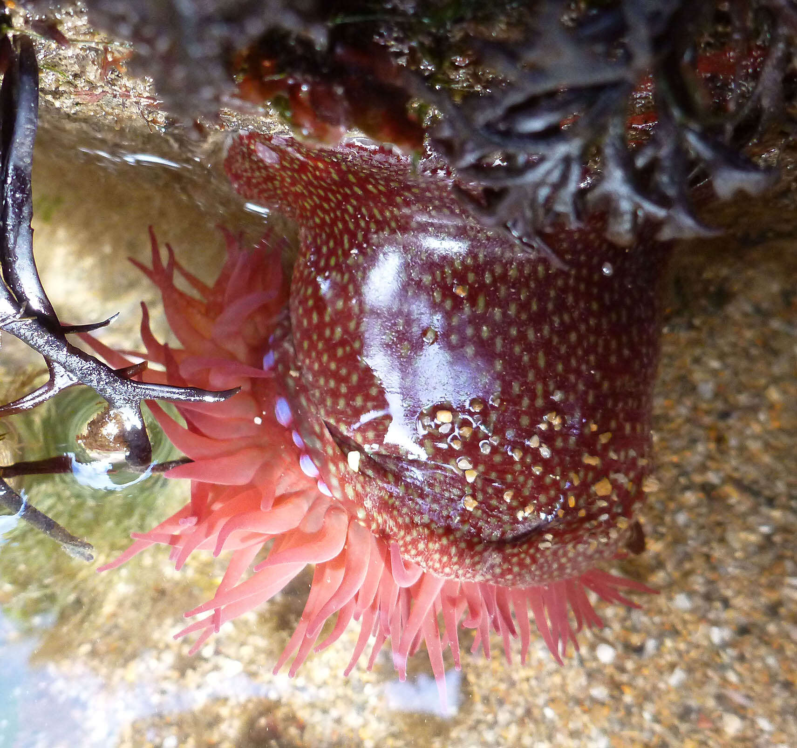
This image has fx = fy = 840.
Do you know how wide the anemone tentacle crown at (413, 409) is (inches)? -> Probably around 2.8 inches.
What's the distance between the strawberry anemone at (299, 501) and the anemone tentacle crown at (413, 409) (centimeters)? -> It comes to 2.5 centimeters.
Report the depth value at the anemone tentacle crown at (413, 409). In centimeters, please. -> Looks like 9.9 centimeters.
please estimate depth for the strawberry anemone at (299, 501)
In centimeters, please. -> About 11.4 centimeters from the camera.
